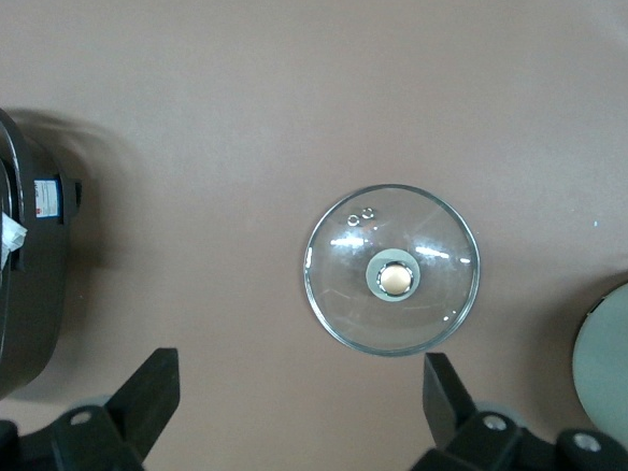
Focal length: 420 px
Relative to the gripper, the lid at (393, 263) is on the right.
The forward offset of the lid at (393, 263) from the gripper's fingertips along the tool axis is 0.361 m.
